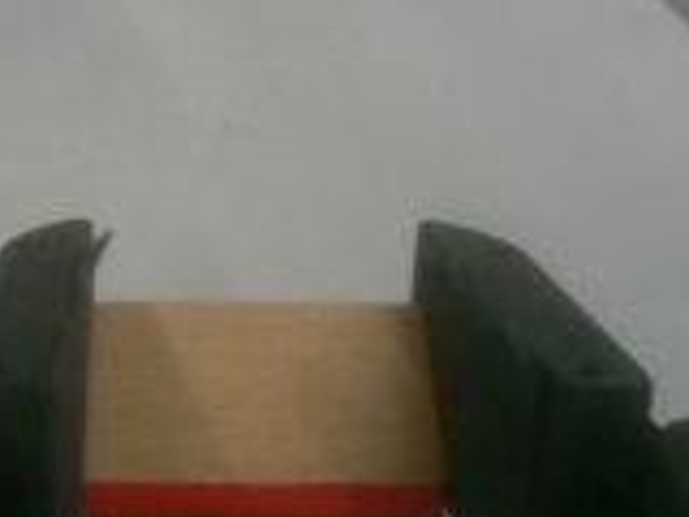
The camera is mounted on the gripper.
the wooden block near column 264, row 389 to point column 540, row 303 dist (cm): 2.6
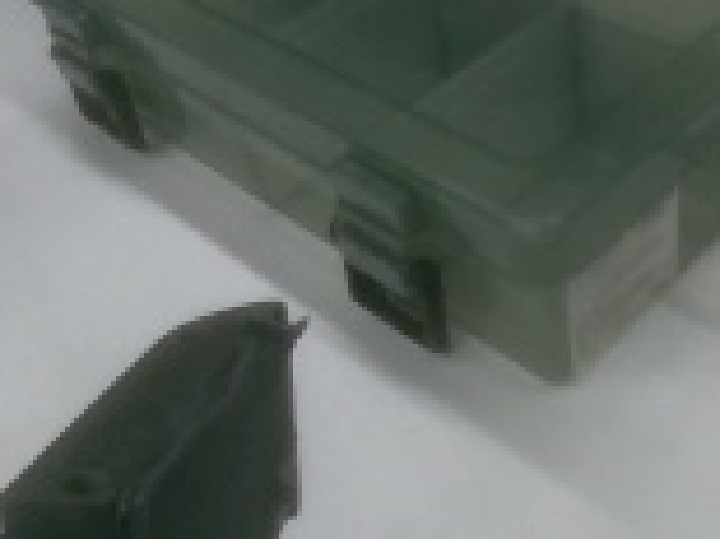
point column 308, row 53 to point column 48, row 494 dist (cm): 18.6
